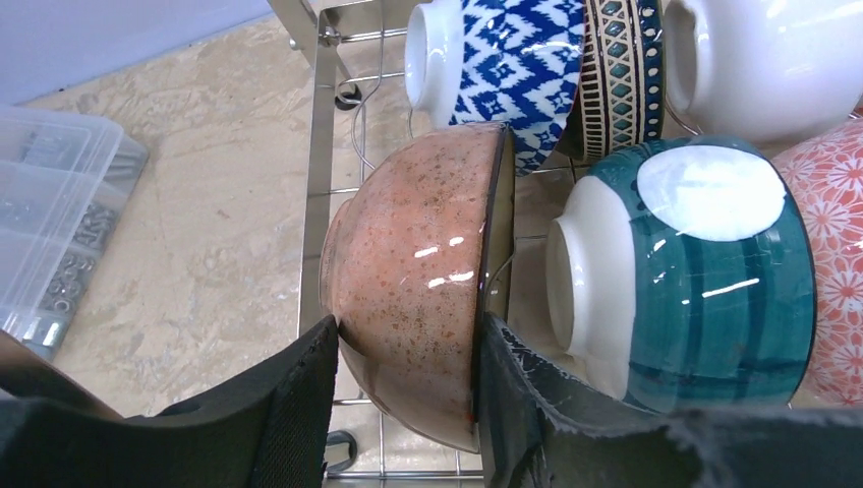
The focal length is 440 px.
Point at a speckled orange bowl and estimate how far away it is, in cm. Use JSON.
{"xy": [417, 246], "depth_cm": 12.5}
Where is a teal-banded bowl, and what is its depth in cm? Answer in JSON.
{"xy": [681, 269], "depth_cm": 13.0}
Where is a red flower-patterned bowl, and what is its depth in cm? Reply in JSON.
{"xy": [819, 167], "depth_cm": 14.8}
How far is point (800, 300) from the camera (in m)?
0.125
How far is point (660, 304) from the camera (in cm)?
13.3
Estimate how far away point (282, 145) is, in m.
0.350
